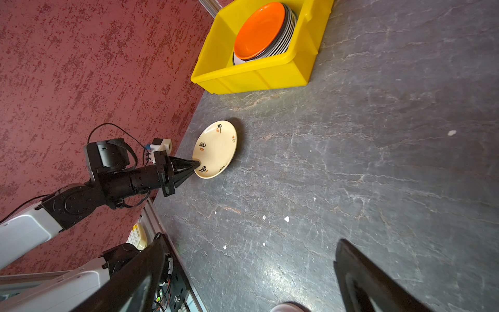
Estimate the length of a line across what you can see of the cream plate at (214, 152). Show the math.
Actual size ≈ 15.4 cm
Edges: (200, 177), (228, 121)
Size in the image = √((228 − 200)² + (177 − 121)²) = 63 px
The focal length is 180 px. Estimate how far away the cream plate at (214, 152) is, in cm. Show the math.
Depth = focal length × actual size / size in the image = 180 × 15.4 / 63 = 44.0 cm
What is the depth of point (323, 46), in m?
0.37
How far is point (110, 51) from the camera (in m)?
0.52
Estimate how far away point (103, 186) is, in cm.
36.0
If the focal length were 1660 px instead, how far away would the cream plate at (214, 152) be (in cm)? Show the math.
Depth = focal length × actual size / size in the image = 1660 × 15.4 / 63 = 405.8 cm
